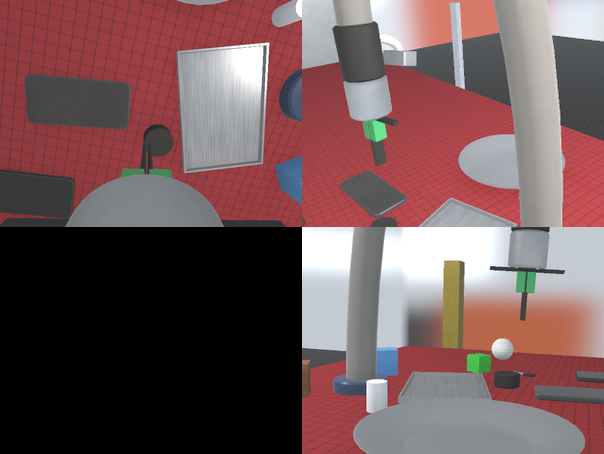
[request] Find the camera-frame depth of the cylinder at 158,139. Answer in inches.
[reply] 10.1
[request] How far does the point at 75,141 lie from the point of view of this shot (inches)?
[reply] 10.8
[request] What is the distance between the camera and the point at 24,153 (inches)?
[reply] 10.8
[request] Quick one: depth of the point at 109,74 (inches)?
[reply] 10.1
